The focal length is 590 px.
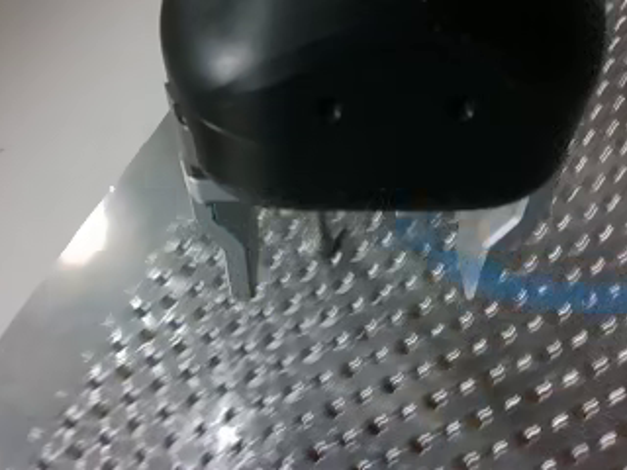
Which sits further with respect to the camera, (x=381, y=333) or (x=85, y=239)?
(x=85, y=239)

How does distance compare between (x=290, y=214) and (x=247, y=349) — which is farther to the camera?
(x=290, y=214)

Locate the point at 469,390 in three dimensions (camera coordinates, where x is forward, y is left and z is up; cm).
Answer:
(26.9, -7.1, -7.1)

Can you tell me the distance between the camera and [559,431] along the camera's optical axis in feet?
0.839

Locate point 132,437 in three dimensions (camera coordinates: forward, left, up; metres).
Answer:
(0.274, 0.084, -0.094)

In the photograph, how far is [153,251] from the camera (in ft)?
1.081

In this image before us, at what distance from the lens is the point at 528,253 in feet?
0.995

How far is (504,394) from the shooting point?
0.267 meters

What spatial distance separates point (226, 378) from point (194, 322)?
0.036m

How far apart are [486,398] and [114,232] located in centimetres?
21.7

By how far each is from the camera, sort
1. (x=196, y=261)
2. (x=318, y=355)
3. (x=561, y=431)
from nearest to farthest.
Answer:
(x=561, y=431)
(x=318, y=355)
(x=196, y=261)

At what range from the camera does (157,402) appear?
0.926 ft

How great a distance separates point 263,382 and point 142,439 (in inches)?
2.39

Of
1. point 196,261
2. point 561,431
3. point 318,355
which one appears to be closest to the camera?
point 561,431

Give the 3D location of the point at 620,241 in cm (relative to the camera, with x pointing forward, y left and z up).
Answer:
(30.0, -15.4, -0.4)

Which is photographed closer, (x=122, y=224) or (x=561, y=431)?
(x=561, y=431)

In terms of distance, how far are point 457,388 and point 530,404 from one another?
0.032 metres

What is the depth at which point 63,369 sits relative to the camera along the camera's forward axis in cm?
29.7

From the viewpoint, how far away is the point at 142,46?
44.5 cm

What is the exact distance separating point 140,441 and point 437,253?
0.171m

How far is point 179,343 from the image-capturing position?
29.8 cm

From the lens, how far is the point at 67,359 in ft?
0.982

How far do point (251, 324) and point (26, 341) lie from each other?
117 mm
